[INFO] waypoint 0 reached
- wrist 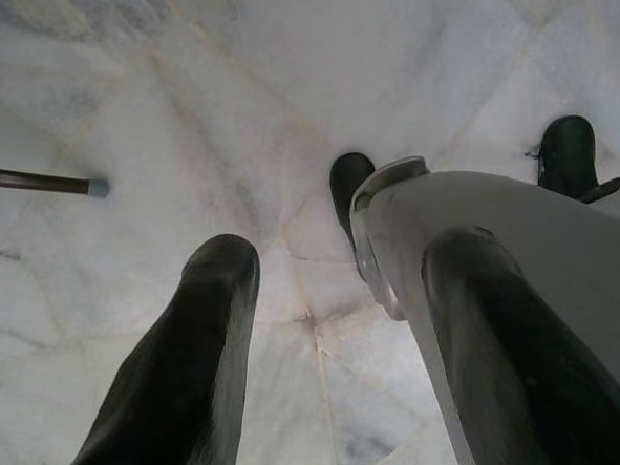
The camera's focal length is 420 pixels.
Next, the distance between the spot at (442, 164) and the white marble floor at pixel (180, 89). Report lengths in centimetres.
It's about 36.6cm.
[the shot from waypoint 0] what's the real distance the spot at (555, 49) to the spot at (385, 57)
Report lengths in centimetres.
Approximately 22.1cm.
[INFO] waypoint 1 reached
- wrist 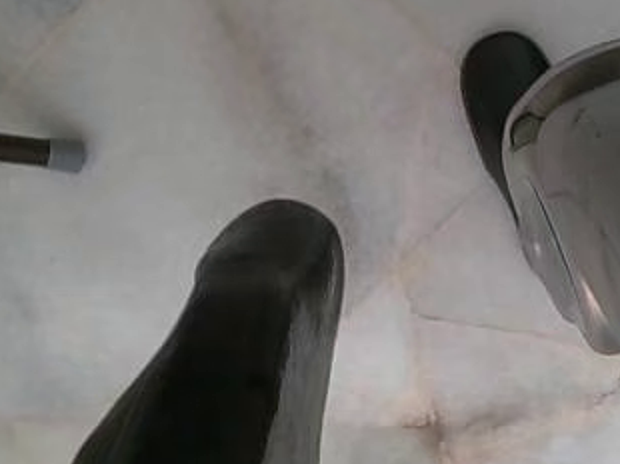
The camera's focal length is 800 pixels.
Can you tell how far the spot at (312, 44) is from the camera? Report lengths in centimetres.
Roughly 58.3cm from the viewpoint.
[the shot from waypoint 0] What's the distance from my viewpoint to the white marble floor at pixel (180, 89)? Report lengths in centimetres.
Maybe 56.2cm.
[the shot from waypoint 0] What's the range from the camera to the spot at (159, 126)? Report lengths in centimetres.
It's about 57.3cm away.
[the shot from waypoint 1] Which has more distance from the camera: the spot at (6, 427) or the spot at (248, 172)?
The spot at (6, 427) is more distant.
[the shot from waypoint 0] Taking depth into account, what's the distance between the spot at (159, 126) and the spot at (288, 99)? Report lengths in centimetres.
Roughly 17.7cm.
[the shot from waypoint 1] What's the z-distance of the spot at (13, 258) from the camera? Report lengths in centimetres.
67.6cm.
